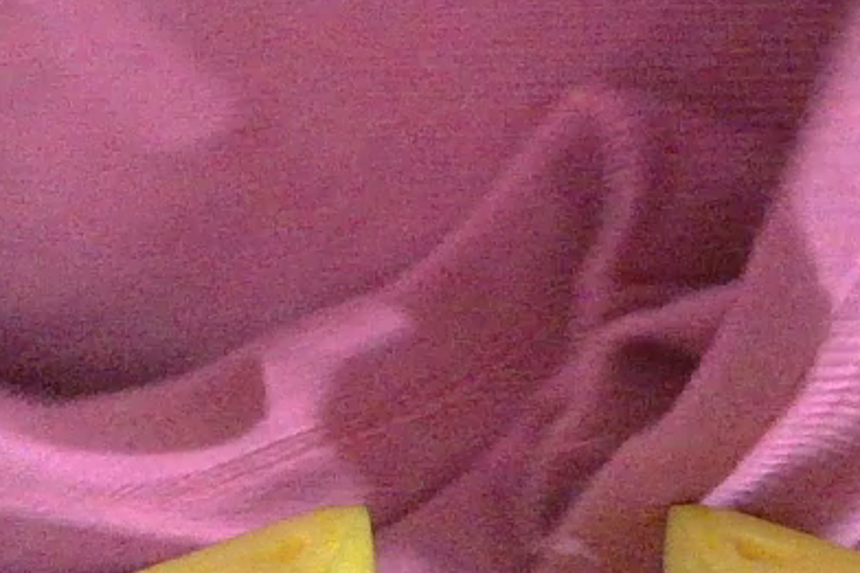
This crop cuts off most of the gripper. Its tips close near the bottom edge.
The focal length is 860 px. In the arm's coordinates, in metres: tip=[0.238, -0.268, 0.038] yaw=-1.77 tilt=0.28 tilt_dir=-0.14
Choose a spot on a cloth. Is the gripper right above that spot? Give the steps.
Cloth: pixel (507, 124)
Where the gripper would land: (519, 509)
Error right in the picture ≈ -0.001 m
Error up in the picture ≈ 0.046 m
Picture right, in the arm's axes = (cos(yaw), sin(yaw)) = (cos(-1.77), sin(-1.77)) = (-0.198, -0.980)
Picture up, in the arm's axes = (-sin(yaw), cos(yaw)) = (0.980, -0.198)
Move = error right × picture right + error up × picture up = -0.001 × (-0.198, -0.980) + 0.046 × (0.980, -0.198) = (0.045, -0.008) m
New position = tip + move = (0.238, -0.268) + (0.045, -0.008) = (0.283, -0.276) m
Length of the move = √(0.045² + (-0.008)²) = 0.046 m
Lined up (within 0.02 m)? 0.046 ≥ 0.02, so no
